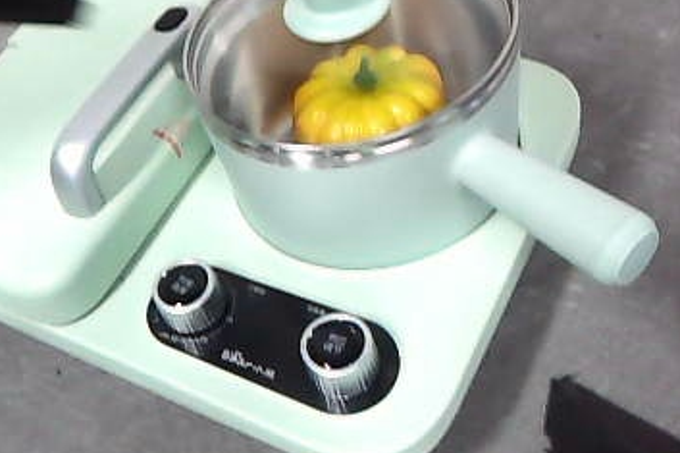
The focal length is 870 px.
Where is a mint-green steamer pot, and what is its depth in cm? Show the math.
Position in the image: (390, 199)
Edge pixels: (257, 231), (517, 79)
Apparent span = √((517 - 257)² + (231 - 79)²) = 301 px
True span ≈ 14.5 cm
Distance = focal length · true span / apparent span = 870 · 14.5 / 301 = 41.9 cm
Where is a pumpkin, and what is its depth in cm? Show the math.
Position in the image: (365, 93)
Edge pixels: (293, 105), (440, 76)
Apparent span = √((440 - 293)² + (105 - 76)²) = 150 px
True span ≈ 7.5 cm
Distance = focal length · true span / apparent span = 870 · 7.5 / 150 = 43.5 cm
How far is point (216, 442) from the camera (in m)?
0.451
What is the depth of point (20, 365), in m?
0.518
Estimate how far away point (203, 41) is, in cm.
43.7
